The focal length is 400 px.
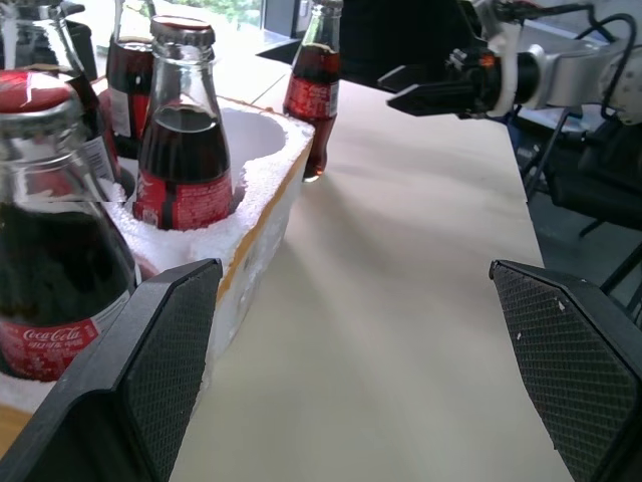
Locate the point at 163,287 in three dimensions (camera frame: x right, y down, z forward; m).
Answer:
(-0.031, 0.009, 0.076)

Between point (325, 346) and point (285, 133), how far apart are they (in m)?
0.163

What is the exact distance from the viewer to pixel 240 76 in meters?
0.626

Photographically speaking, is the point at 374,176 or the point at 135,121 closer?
the point at 135,121

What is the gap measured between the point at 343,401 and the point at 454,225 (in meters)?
0.254

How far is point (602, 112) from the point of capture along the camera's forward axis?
16.09 inches

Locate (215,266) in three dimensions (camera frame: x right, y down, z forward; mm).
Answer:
(-27, 6, 101)

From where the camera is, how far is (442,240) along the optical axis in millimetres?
404

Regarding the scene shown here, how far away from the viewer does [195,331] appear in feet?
0.277

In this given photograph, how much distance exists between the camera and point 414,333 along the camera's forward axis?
0.301 meters

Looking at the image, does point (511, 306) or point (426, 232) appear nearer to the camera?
point (511, 306)

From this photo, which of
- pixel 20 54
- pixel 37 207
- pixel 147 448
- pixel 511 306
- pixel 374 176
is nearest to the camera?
pixel 147 448

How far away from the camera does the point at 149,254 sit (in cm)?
19.1

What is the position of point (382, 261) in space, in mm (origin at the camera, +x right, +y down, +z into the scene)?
(56, 17, 361)

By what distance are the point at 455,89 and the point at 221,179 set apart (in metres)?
0.261

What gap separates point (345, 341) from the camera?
0.284 metres

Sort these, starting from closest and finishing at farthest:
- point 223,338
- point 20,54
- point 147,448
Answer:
point 147,448 < point 20,54 < point 223,338

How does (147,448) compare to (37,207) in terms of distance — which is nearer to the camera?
(147,448)

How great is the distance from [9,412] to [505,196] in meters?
0.523

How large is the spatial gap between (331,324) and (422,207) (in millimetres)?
213

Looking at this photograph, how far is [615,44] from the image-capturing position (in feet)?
1.215

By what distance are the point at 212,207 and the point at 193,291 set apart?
0.479ft

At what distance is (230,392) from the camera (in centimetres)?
23.9
